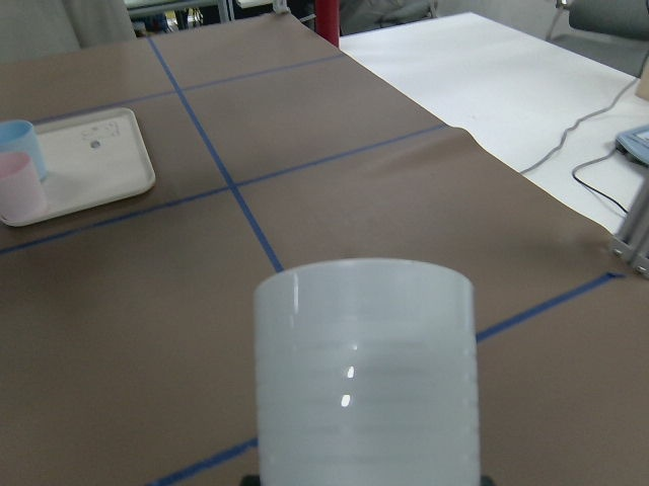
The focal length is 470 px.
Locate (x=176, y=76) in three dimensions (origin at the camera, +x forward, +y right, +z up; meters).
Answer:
(1.047, -0.332, 0.369)

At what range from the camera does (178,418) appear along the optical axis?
17.29 inches

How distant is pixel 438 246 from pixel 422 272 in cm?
48.5

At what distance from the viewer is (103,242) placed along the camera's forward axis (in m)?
0.633

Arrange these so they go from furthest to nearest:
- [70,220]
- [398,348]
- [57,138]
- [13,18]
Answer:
[13,18]
[57,138]
[70,220]
[398,348]

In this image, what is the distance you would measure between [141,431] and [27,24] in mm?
1692

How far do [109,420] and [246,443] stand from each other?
13.6 cm

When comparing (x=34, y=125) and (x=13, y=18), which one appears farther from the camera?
(x=13, y=18)

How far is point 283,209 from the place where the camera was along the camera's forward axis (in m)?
0.671

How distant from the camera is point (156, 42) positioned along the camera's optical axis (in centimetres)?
122.3

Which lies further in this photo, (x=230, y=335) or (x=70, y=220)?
(x=70, y=220)

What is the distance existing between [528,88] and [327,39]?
546mm

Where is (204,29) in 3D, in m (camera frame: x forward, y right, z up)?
(1.287, -0.333, 0.582)

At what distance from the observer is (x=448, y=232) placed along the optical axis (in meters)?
0.619

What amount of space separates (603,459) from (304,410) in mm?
391

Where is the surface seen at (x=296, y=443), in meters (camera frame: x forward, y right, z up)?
(0.124, -0.008, -0.054)

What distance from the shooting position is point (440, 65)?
4.249 ft

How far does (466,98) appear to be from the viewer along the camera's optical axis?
1136 mm

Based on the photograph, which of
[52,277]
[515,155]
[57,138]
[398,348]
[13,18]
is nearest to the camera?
[398,348]

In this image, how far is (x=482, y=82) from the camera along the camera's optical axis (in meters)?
1.202

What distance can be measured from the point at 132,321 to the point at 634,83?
1272 mm

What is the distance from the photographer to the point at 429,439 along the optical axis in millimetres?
119

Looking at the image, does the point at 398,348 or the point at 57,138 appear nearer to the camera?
the point at 398,348
